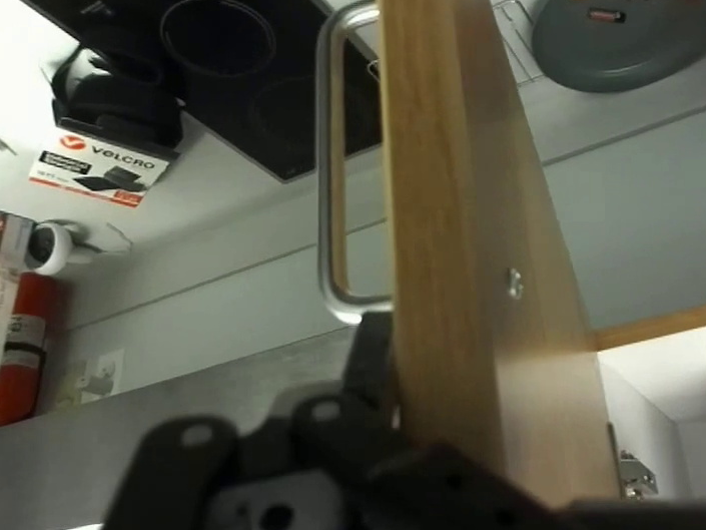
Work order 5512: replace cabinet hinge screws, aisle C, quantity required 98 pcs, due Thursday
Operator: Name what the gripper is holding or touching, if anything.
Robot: the door's metal handle
Operator: Pixel (214, 102) or the cupboard door seen at (445, 184), farther from camera? Use a full sentence.
Robot: In terms of distance to the camera, between pixel (214, 102) and the cupboard door seen at (445, 184) the larger belongs to pixel (214, 102).
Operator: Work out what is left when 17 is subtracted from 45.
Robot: Subtracting 17 from 45 leaves 28.
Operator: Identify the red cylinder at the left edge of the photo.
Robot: It looks like a small fire extinguisher.
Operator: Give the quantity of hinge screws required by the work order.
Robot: 98 pcs
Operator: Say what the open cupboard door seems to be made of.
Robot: It seems to be made of wood or a wood-look board.
